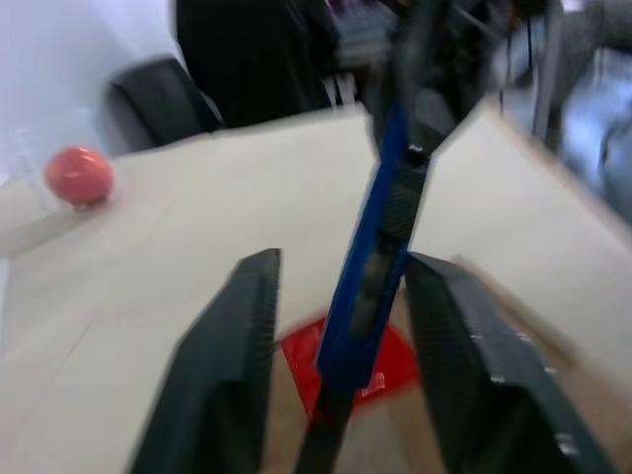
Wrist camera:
From where this photo was taken, how far away is the spot at pixel <101, 90>, in cm? Round it. Number only.
88
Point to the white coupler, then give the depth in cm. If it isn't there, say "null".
null
Depth to the spot at pixel <417, 168>, please. In cm, please. Round it. Number only.
11
Locate the cutter with one point. If it isn't there, say "null".
<380, 247>
